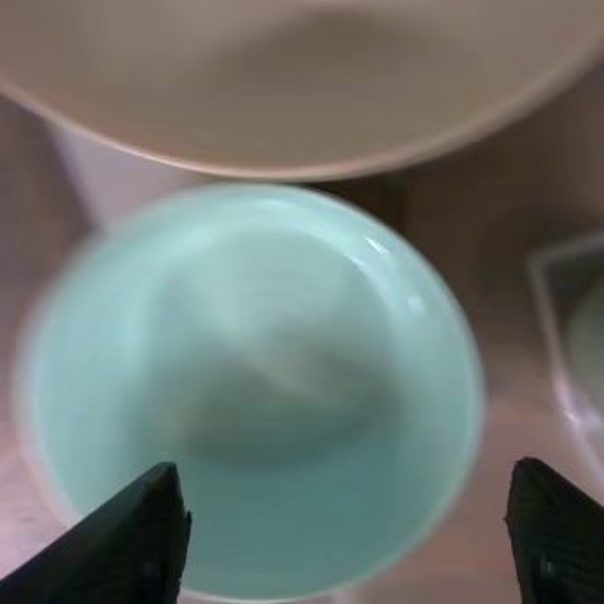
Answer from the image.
**Question:** Depth to the mint-green bowl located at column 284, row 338, please. In cm, please. Round it.
**Answer:** 20 cm.

**Question:** Looking at the image, is the mint-green bowl situated on the gripper's left or right?
**Answer:** Left.

